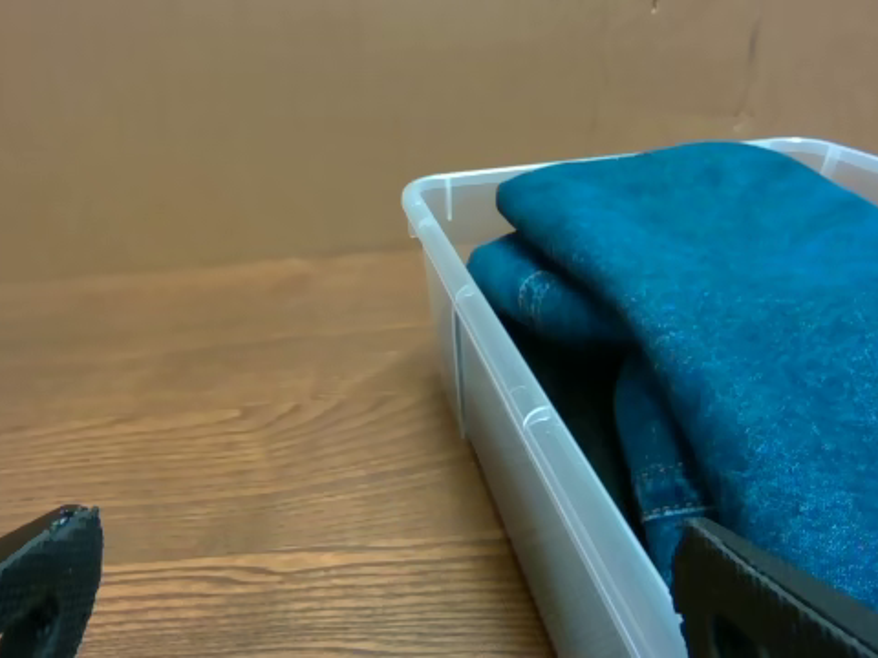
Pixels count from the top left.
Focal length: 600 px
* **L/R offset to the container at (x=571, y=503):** right by 4.9cm
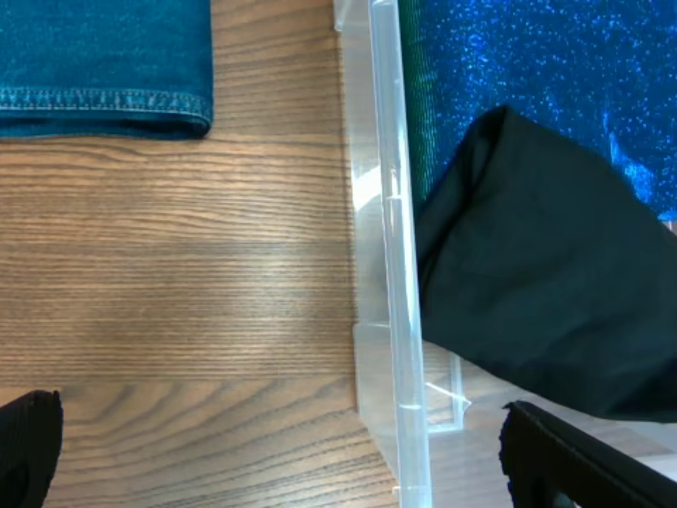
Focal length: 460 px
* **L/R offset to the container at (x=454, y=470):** right by 11.9cm
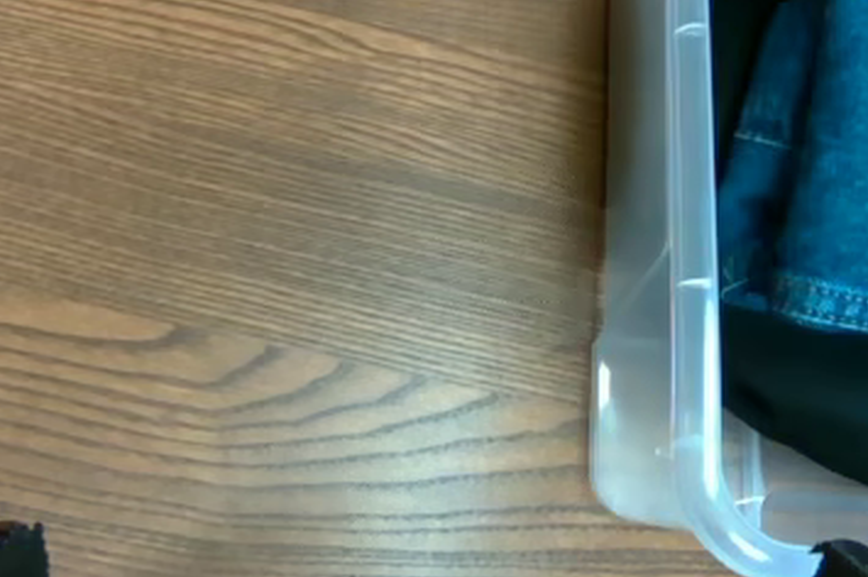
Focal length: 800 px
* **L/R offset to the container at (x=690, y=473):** right by 7.1cm
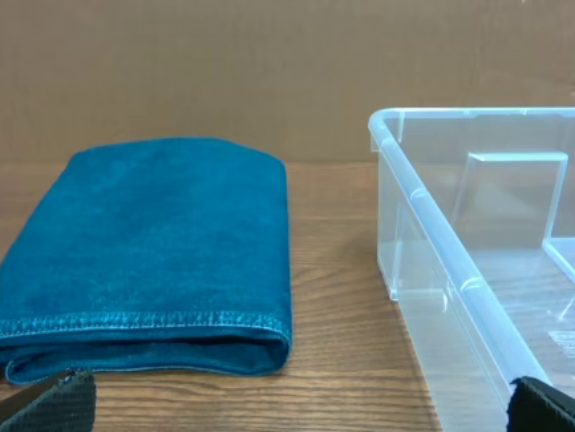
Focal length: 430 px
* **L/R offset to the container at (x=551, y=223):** right by 24.4cm
